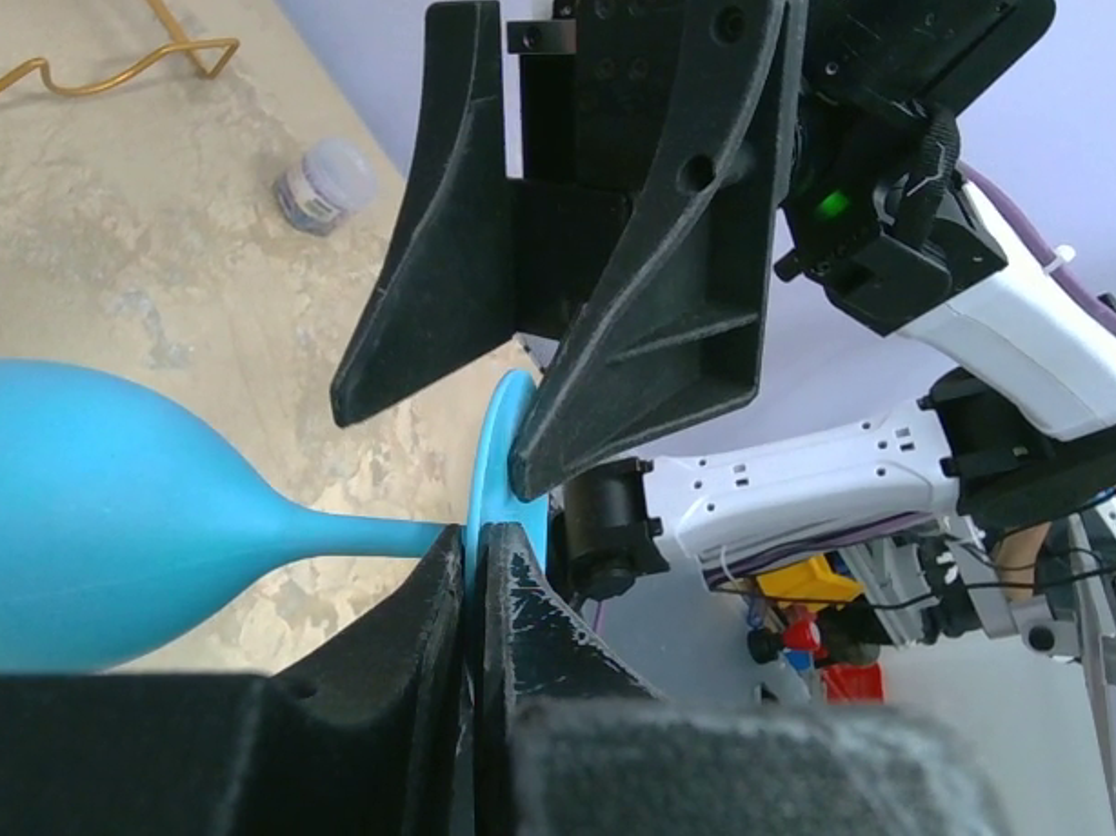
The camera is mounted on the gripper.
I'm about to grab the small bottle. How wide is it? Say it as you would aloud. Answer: Five centimetres
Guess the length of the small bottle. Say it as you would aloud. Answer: Eight centimetres
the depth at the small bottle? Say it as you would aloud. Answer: Fifty-nine centimetres
